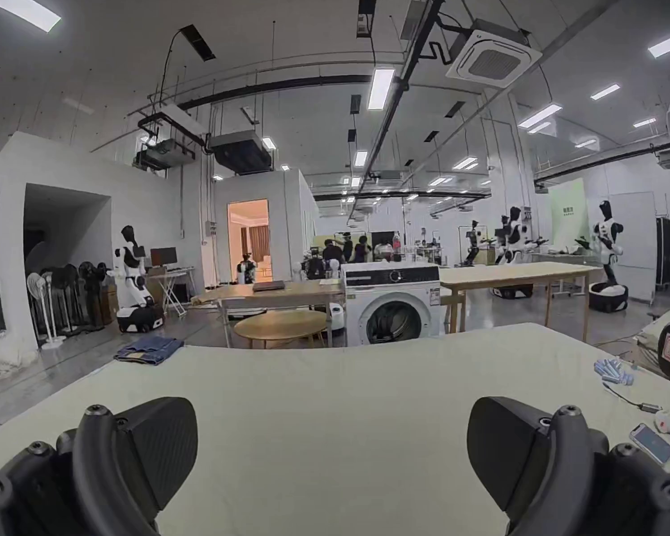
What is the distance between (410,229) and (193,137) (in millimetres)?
6304

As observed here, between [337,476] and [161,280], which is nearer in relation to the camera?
[337,476]

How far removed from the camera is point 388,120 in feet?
15.66

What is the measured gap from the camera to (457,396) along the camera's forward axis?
22.66 inches

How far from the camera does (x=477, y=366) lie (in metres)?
0.72

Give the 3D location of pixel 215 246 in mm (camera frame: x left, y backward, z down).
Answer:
(3107, -6148, -570)

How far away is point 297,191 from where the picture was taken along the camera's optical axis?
6.25m

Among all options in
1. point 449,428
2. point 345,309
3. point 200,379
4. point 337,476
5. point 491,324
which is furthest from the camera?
point 491,324

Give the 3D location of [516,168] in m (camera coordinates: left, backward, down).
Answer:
(-4.759, -5.285, -2.642)

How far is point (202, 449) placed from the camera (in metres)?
0.40

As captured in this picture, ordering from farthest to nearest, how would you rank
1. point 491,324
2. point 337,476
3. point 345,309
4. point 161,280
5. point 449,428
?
point 161,280 > point 491,324 > point 345,309 > point 449,428 > point 337,476

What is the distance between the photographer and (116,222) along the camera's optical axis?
3.58 metres

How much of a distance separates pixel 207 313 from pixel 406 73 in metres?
5.24

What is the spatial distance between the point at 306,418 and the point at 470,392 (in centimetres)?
44.6

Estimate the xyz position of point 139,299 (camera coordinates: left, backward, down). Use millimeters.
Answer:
(2754, -2902, 420)

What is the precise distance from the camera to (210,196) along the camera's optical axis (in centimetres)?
587.6

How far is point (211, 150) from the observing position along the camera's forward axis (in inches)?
191.29

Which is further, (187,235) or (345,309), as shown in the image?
(187,235)

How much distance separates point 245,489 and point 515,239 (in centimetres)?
468.5

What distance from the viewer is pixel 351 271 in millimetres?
1466

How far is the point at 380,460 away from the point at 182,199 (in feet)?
21.82

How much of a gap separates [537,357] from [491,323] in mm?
2348

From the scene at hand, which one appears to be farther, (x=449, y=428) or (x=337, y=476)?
(x=449, y=428)
